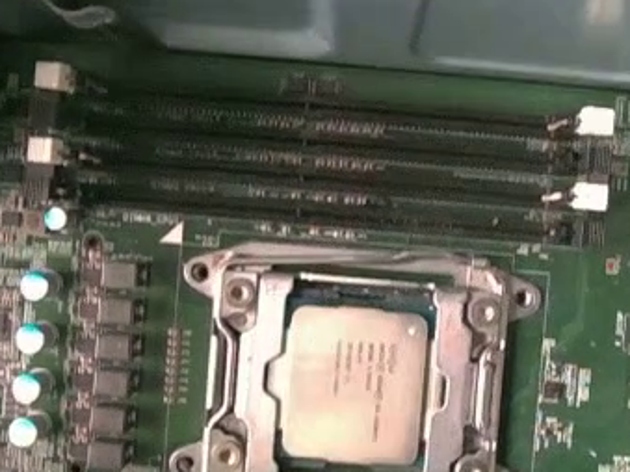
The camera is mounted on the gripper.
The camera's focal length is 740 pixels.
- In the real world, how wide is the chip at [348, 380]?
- 4.3 cm
